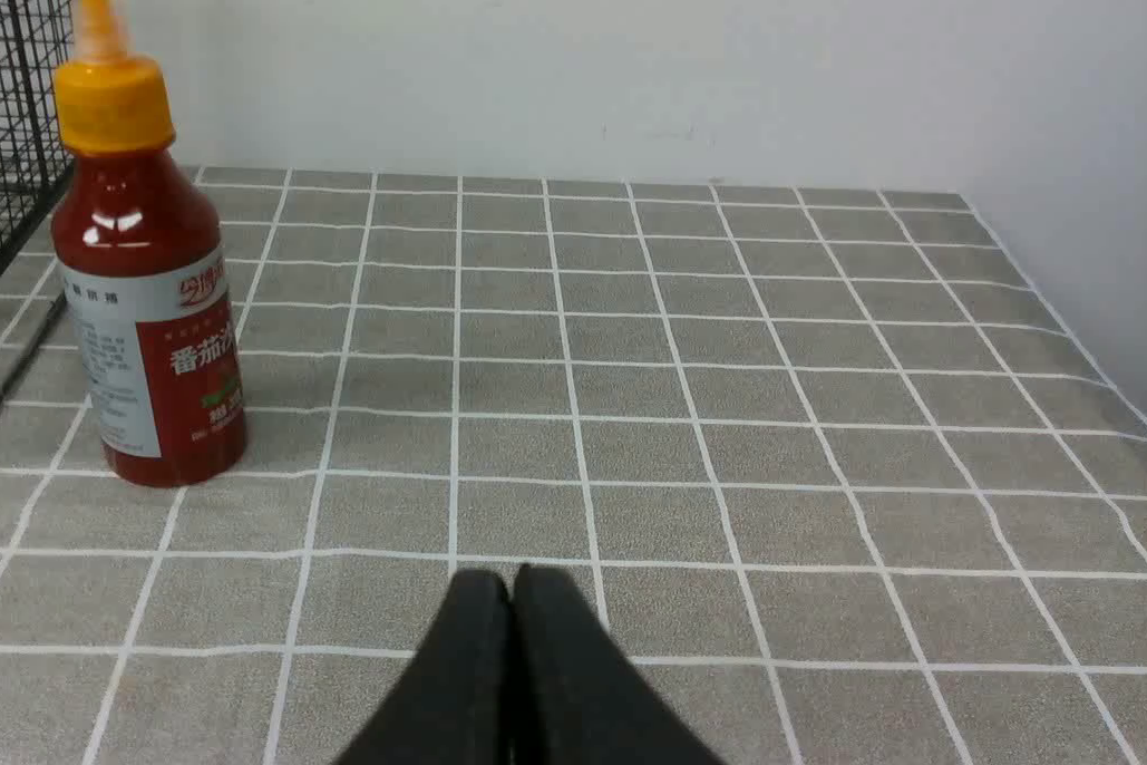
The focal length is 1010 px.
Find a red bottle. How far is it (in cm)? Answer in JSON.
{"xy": [149, 320], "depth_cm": 33.1}
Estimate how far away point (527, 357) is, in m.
0.465
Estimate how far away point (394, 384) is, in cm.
44.2
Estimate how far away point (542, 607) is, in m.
0.092
